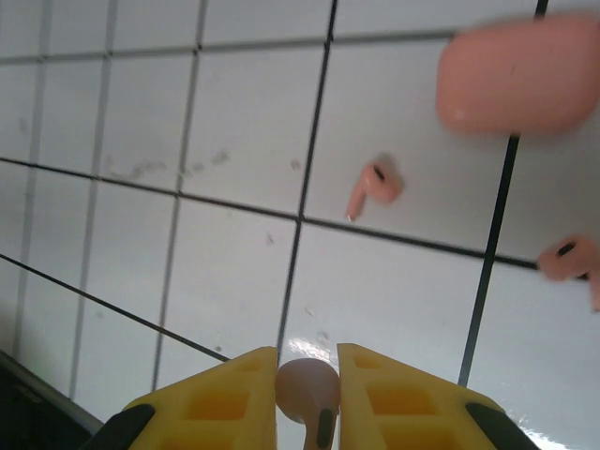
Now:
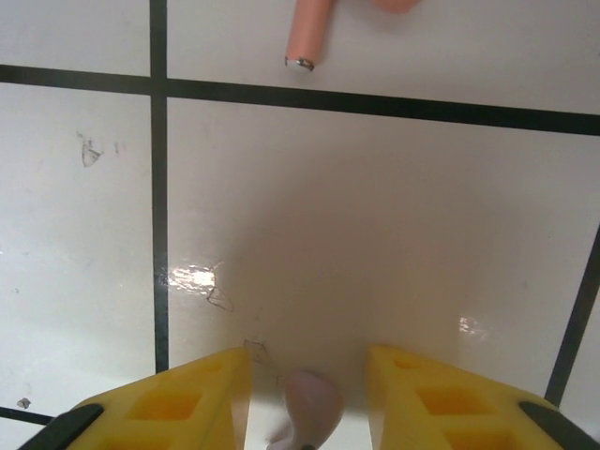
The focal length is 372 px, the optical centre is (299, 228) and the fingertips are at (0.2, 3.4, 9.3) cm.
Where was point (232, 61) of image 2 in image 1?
[327, 213]
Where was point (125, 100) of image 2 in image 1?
[286, 222]
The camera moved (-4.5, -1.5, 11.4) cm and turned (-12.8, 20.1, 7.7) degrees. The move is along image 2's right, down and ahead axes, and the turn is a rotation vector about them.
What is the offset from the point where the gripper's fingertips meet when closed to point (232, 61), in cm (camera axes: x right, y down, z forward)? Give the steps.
Same point in image 1: (327, 213)
Lens distortion: small
Without the rotation = (327, 213) rotated by (12.8, -20.1, -7.7) degrees = (184, 130)
Parallax in y = 130 − 61 = 69 px
Pixels from centre = 130 − 228 = -98 px
Depth = (focal length × move down − pixels from centre × move ahead) ÷ parallax = (372 × (-1.5) − (-98) × 11.4) ÷ 69 = (-558 − (-1117.2)) ÷ 69 = 559.2 ÷ 69 = 8.1 cm
Right of the camera = (x − centre x) × depth ÷ focal length = (232 − 299) × 8.1 ÷ 372 = -1.5 cm
Down from the camera = (y − centre y) × depth ÷ focal length = (61 − 228) × 8.1 ÷ 372 = -3.6 cm
Offset = (right, down, depth) − fingertips = (-1.5, -3.6, 8.1) − (0.2, 3.4, 9.3) = (-1.7, -7.0, -1.2) cm
Between the fingers? no
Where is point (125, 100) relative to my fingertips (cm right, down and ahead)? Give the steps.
Same point in image 1: (286, 222)
Lens distortion: small
Without the rotation = (286, 222) rotated by (12.8, -20.1, -7.7) degrees = (138, 144)
Parallax in y = 144 − 100 = 44 px
Pixels from centre = 144 − 228 = -84 px
Depth = (focal length × move down − pixels from centre × move ahead) ÷ parallax = (372 × (-1.5) − (-84) × 11.4) ÷ 44 = (-558 − (-957.6)) ÷ 44 = 399.6 ÷ 44 = 9.1 cm
Right of the camera = (x − centre x) × depth ÷ focal length = (125 − 299) × 9.1 ÷ 372 = -4.3 cm
Down from the camera = (y − centre y) × depth ÷ focal length = (100 − 228) × 9.1 ÷ 372 = -3.1 cm
Offset = (right, down, depth) − fingertips = (-4.3, -3.1, 9.1) − (0.2, 3.4, 9.3) = (-4.5, -6.5, -0.2) cm
Between the fingers? no
